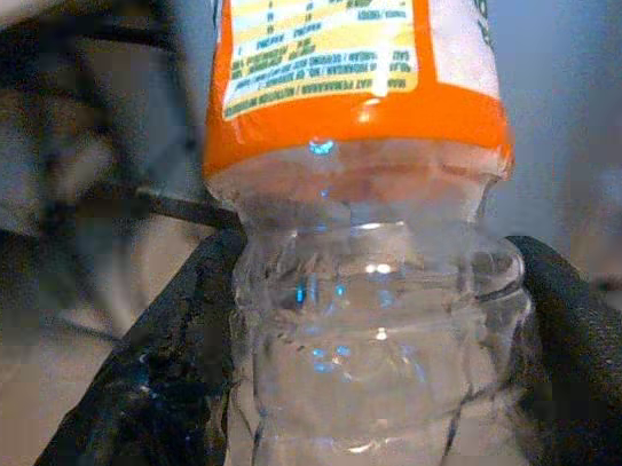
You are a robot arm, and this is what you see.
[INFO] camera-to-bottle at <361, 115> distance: 6 cm
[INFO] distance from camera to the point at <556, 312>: 7 cm
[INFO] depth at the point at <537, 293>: 7 cm
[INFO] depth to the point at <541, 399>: 7 cm
